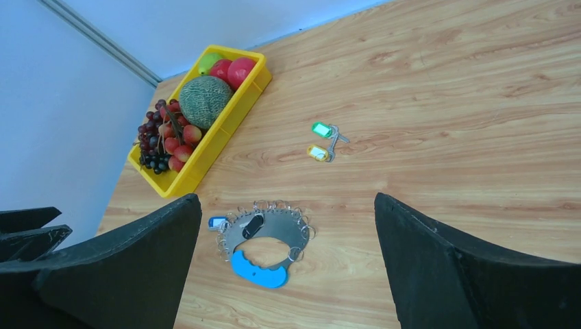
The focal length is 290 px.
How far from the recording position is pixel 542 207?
13.14 inches

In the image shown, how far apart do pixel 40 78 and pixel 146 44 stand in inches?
11.18

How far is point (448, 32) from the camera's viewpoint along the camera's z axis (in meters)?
0.500

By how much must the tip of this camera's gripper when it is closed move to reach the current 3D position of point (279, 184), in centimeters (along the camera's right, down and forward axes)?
(-0.8, 2.1, 39.2)

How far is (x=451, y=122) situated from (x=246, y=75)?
0.417 m

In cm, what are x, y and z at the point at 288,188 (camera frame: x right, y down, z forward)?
(0.1, 4.5, 52.7)

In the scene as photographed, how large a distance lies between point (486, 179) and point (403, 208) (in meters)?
0.335

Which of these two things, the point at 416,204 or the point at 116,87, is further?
the point at 116,87

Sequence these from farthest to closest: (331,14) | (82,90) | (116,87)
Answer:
1. (116,87)
2. (82,90)
3. (331,14)

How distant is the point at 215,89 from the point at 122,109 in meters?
0.481

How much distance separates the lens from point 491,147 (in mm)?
388

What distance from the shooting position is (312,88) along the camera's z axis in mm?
607

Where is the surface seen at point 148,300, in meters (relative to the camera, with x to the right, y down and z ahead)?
(-0.045, 0.045, 0.094)

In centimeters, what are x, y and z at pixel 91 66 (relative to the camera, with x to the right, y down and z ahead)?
(-57.4, -28.3, 85.2)

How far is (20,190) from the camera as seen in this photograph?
2.279 feet

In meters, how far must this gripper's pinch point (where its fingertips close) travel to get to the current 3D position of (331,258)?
0.316

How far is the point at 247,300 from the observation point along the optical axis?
470 mm

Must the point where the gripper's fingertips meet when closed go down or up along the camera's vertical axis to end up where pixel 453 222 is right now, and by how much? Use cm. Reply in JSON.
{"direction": "down", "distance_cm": 5.8}

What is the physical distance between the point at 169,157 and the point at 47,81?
15.85 inches

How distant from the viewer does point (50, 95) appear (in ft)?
2.500

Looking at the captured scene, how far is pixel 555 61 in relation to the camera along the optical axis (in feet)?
1.295

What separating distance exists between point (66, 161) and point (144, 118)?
24.5cm

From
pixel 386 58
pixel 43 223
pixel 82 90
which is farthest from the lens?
pixel 82 90

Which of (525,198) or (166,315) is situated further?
(525,198)

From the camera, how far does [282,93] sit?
0.646m

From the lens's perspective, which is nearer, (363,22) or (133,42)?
(363,22)

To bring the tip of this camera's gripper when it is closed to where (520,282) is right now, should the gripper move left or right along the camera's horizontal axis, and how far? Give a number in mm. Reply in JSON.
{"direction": "right", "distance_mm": 49}
